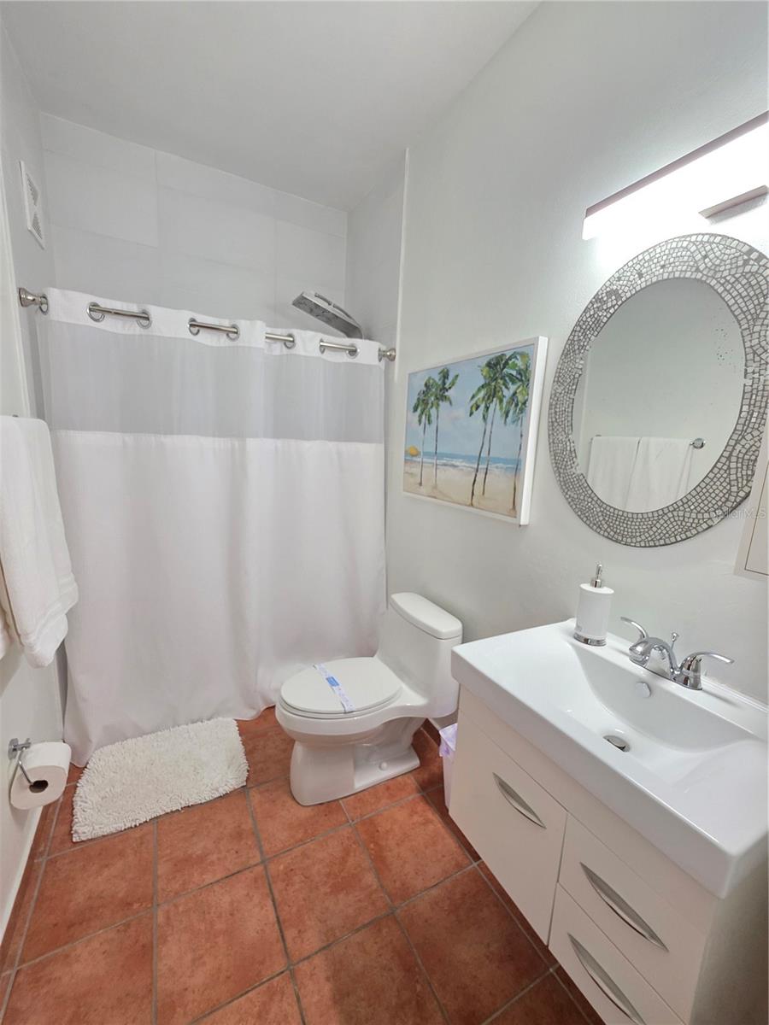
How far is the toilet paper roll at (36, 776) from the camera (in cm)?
115.5
